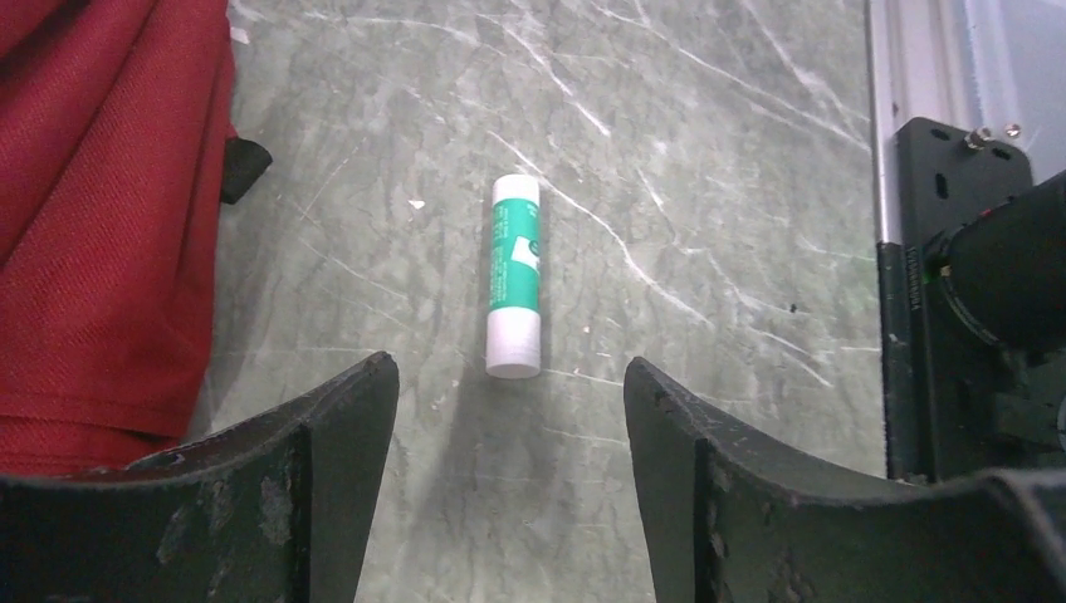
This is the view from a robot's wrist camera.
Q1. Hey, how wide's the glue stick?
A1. 1.8cm

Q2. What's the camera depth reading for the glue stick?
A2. 19.3cm

